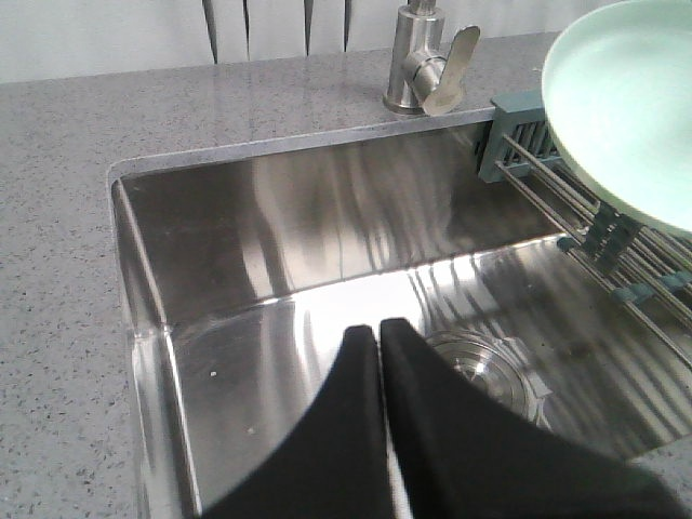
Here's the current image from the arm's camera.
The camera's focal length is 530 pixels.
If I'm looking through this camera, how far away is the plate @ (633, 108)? From the lens, the plate @ (633, 108) is about 38.5 cm away.
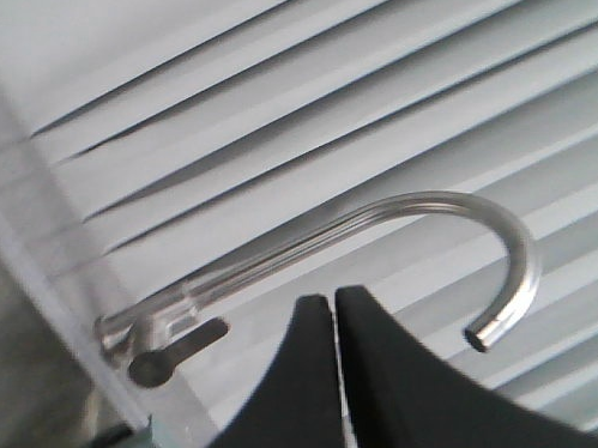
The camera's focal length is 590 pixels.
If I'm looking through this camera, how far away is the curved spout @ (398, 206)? From the lens, the curved spout @ (398, 206) is about 53.4 cm away.
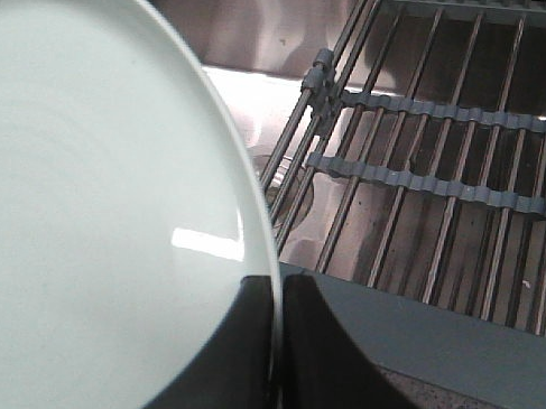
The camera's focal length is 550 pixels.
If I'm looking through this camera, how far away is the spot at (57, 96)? From the lens, the spot at (57, 96) is about 15.1 cm away.
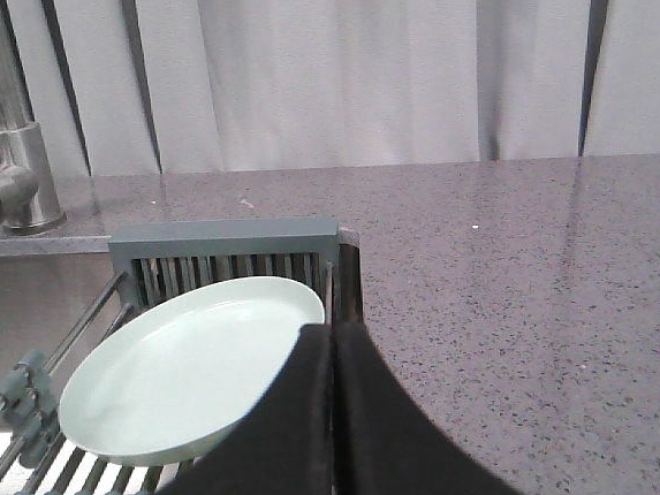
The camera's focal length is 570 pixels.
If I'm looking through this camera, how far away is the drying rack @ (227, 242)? From the lens, the drying rack @ (227, 242) is about 49.0 cm away.
